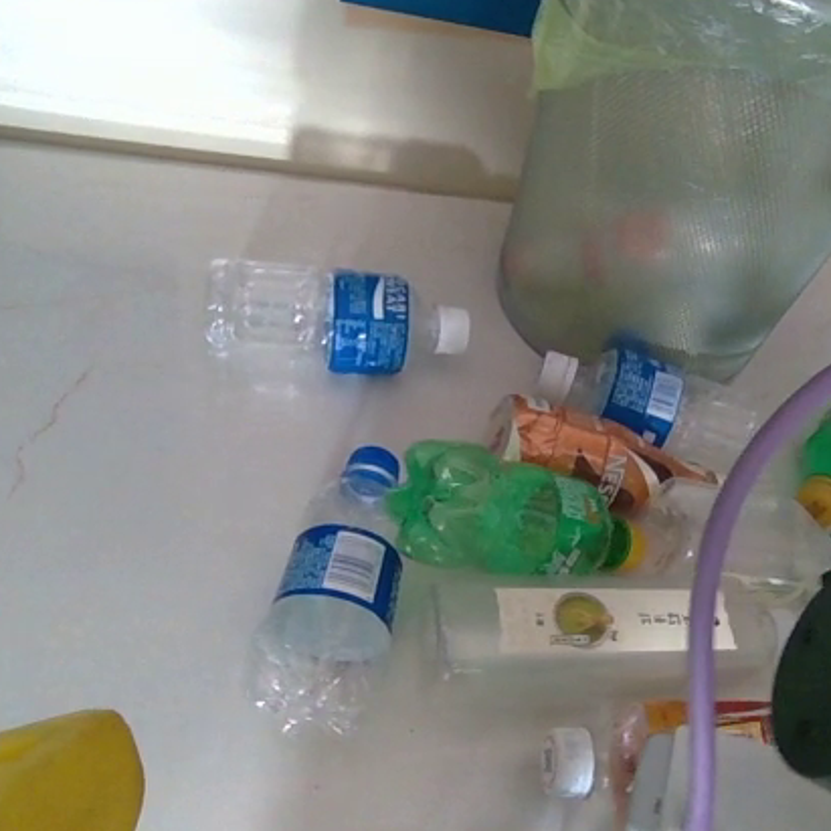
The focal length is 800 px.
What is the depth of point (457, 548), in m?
0.37
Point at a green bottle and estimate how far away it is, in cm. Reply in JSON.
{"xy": [508, 506], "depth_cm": 38.1}
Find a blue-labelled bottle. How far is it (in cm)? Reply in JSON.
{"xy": [334, 318], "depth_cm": 47.4}
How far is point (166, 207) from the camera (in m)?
0.58
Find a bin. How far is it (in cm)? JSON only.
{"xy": [722, 213], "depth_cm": 44.8}
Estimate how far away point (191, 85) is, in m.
0.60
